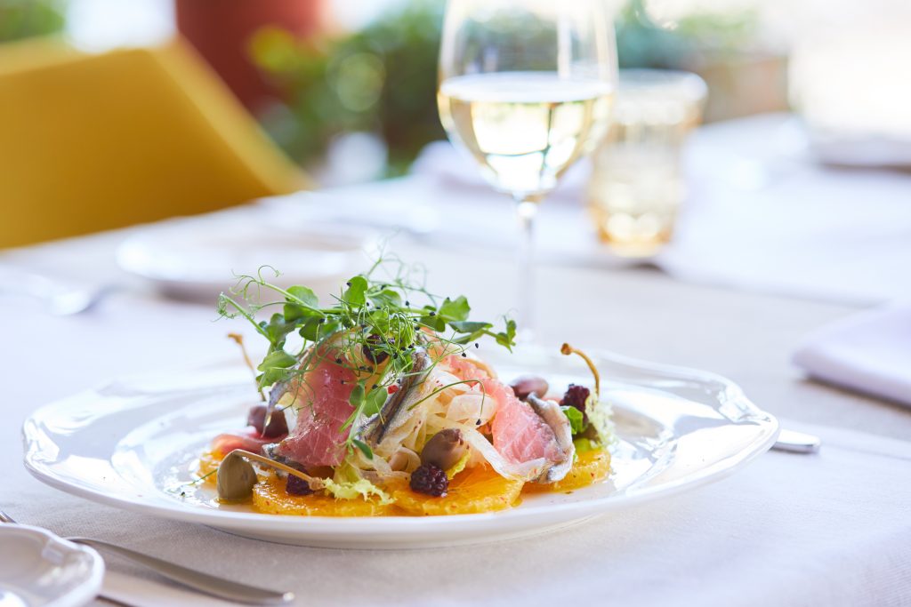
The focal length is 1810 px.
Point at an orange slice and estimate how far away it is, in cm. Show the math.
Position in the image: (310, 503)
Edges: (254, 494), (394, 513)
Size in the image = sqrt((394 - 254)^2 + (513 - 494)^2) = 141 px
True size: about 4.8 cm
Distance from the camera = focal length * true size / size in the image = 1810 * 4.8 / 141 = 61.6 cm
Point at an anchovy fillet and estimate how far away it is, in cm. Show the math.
Position in the image: (560, 435)
Edges: (548, 401), (562, 478)
Size in the image = sqrt((562 - 548)^2 + (478 - 401)^2) = 78 px
True size: about 2.8 cm
Distance from the camera = focal length * true size / size in the image = 1810 * 2.8 / 78 = 65.0 cm
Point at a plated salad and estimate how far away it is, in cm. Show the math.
Position in the image: (395, 407)
Edges: (257, 388), (610, 436)
Size in the image = sqrt((610 - 257)^2 + (436 - 388)^2) = 356 px
True size: about 12.6 cm
Distance from the camera = focal length * true size / size in the image = 1810 * 12.6 / 356 = 64.1 cm
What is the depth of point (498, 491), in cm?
61.2
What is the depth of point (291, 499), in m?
0.614
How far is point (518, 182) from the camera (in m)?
0.850
